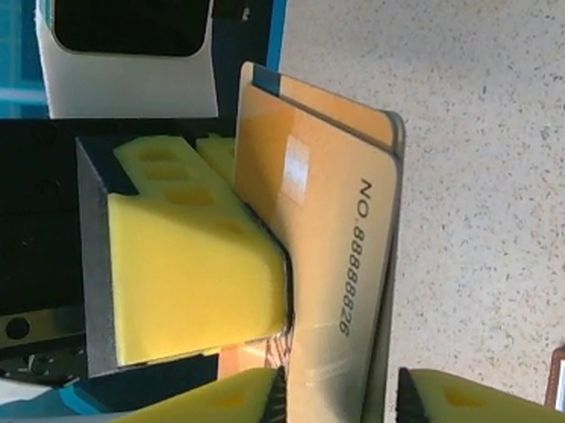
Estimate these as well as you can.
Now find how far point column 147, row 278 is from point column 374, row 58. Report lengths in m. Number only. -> 0.448
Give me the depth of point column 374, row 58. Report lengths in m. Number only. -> 0.523
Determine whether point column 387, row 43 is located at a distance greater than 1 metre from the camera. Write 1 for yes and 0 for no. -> 0
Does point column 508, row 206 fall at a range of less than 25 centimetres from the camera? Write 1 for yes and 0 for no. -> 0
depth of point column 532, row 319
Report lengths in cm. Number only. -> 35.2
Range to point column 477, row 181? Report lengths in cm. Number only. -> 39.6
